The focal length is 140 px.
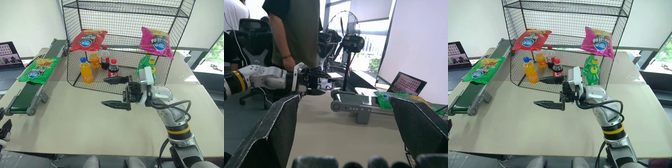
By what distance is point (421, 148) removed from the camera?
0.225 ft

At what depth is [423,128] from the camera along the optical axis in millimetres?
67

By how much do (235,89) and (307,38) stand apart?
0.689 metres

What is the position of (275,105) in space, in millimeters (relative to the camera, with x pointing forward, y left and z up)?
(74, 31, -12)

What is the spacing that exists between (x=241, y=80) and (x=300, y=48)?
2.100 ft

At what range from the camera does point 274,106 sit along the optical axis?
73 mm

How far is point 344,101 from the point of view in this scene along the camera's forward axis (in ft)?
1.535

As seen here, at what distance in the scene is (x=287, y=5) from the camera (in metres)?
0.881

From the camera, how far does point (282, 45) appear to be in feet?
2.972

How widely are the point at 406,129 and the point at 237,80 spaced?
390 mm

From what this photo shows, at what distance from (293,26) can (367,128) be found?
78.9cm

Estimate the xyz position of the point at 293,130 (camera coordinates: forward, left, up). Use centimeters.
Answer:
(8.5, 2.5, -2.9)

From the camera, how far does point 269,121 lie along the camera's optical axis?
62 millimetres

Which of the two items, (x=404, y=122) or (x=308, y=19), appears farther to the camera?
(x=308, y=19)

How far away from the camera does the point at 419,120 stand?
0.070m

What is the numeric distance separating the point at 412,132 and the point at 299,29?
0.970m

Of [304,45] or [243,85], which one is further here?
[304,45]

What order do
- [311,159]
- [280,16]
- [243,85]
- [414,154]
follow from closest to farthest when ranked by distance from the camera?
[311,159] → [414,154] → [243,85] → [280,16]

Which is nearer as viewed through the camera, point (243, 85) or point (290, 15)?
point (243, 85)

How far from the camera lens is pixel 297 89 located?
1.333ft

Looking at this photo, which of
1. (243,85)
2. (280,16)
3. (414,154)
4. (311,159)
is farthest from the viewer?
(280,16)

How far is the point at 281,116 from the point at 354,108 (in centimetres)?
40.9

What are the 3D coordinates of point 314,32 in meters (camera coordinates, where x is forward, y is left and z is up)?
(0.960, 0.139, 0.358)
